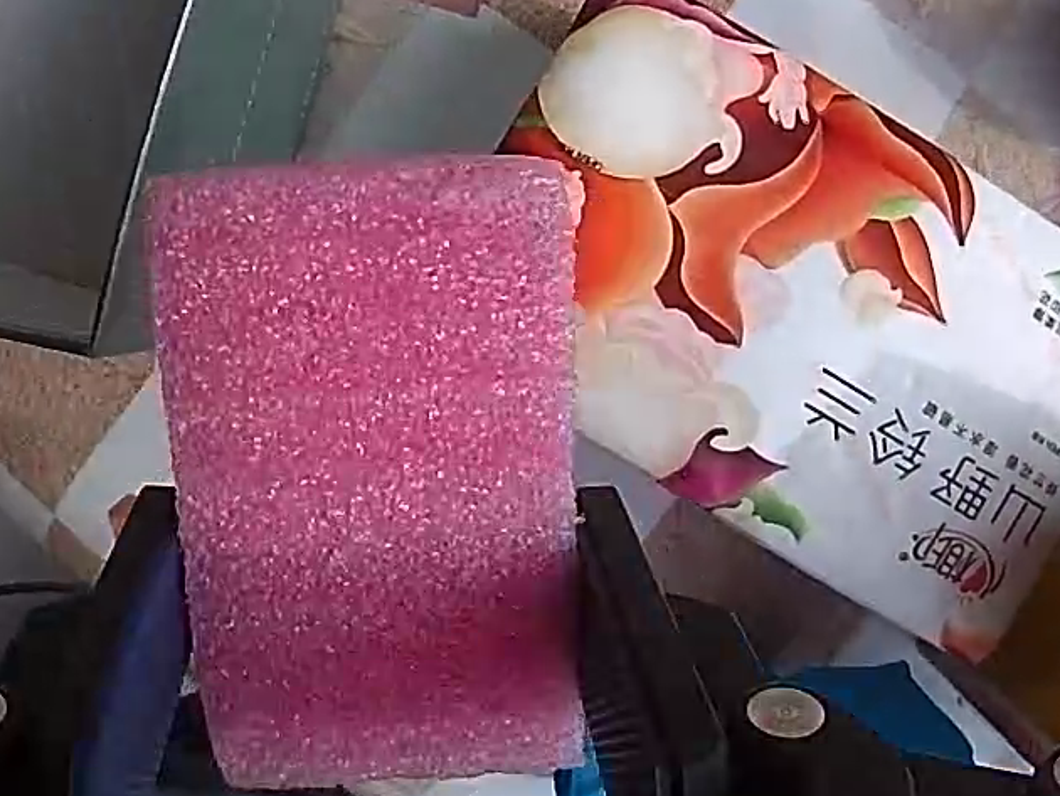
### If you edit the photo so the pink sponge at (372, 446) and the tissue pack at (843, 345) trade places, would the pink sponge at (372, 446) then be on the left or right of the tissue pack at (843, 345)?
right

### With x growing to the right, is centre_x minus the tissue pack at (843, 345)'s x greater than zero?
no

